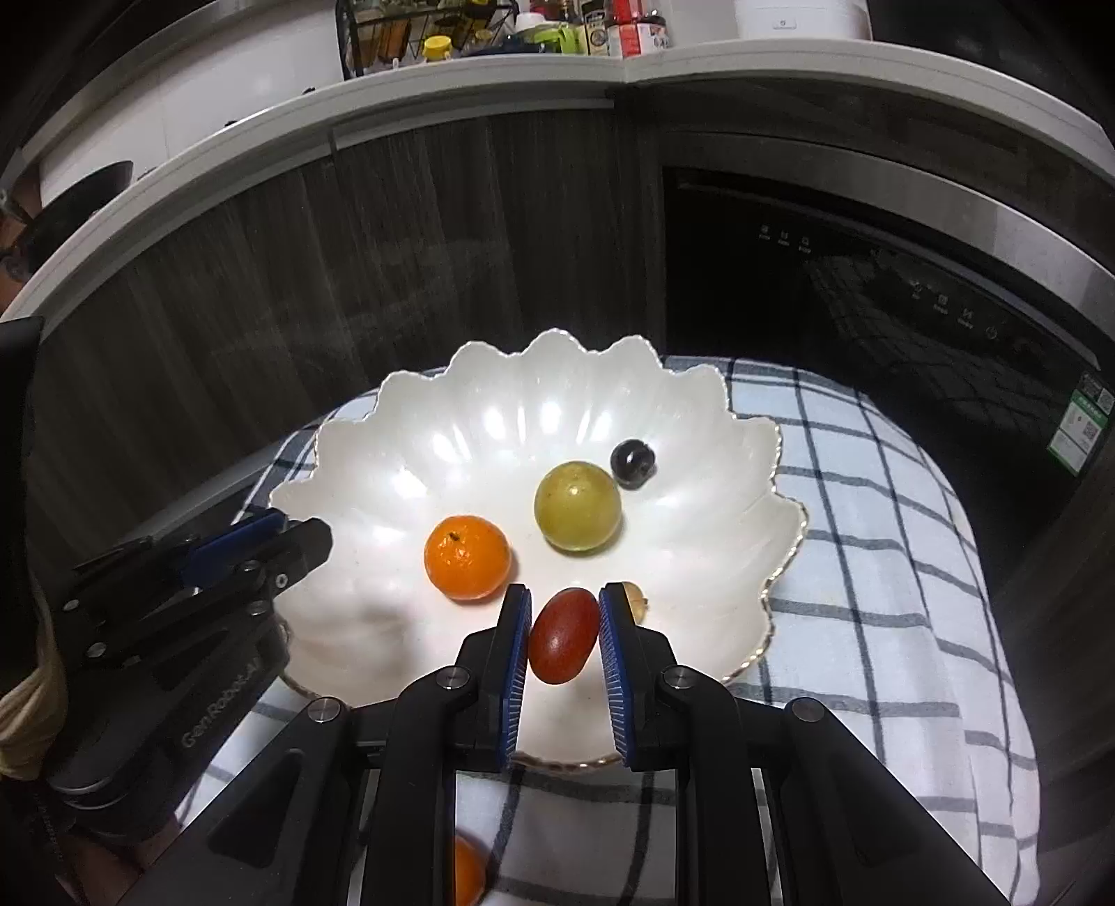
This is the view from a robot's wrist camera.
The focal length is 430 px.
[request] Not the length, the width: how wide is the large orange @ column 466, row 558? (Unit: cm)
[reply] 4.6
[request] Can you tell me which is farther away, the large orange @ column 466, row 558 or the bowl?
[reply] bowl
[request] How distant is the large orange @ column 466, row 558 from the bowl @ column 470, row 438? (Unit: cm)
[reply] 12.3
